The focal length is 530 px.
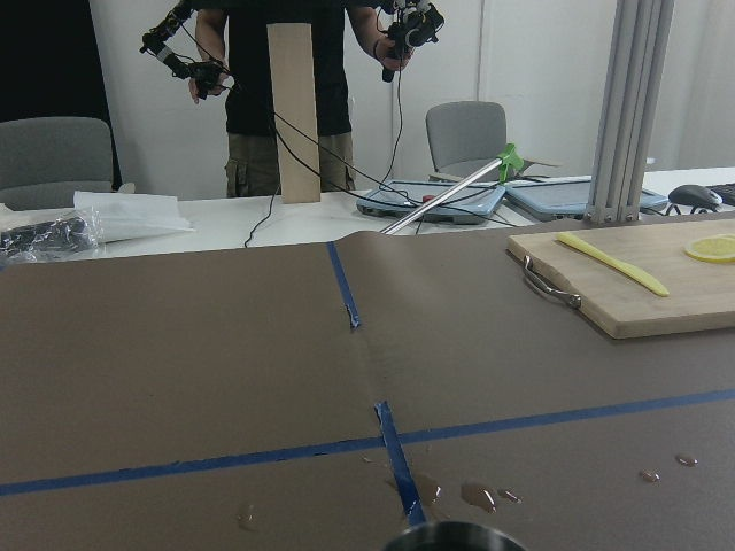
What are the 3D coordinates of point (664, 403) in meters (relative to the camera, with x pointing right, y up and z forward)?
(0.208, -0.088, 0.374)

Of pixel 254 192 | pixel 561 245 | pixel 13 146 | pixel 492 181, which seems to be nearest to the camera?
pixel 561 245

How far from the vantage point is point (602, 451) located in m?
0.333

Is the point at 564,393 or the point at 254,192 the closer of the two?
the point at 564,393

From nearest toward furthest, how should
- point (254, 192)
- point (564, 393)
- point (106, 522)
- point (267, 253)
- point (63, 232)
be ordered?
1. point (106, 522)
2. point (564, 393)
3. point (267, 253)
4. point (63, 232)
5. point (254, 192)

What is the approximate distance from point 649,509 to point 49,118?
235.1 cm

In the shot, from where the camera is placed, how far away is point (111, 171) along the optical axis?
2153 millimetres

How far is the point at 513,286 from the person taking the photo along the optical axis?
56.5 cm

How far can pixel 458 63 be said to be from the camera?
2537 mm

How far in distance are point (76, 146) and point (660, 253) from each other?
215.2 centimetres

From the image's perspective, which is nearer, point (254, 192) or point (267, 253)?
point (267, 253)

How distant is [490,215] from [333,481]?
93.5 cm

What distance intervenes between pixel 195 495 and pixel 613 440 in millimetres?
260

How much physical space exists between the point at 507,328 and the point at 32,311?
18.30 inches

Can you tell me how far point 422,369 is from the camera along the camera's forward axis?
424mm

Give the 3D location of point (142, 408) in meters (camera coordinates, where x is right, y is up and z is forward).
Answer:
(-0.163, -0.094, 0.386)

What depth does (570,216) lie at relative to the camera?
1087 mm

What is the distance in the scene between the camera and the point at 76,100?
7.082 feet

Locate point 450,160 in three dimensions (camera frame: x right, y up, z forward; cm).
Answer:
(35.3, 50.7, 228.5)

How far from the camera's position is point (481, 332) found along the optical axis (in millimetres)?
476

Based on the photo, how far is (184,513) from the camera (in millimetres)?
297

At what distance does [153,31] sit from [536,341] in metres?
1.207

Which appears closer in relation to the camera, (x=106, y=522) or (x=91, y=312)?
(x=106, y=522)
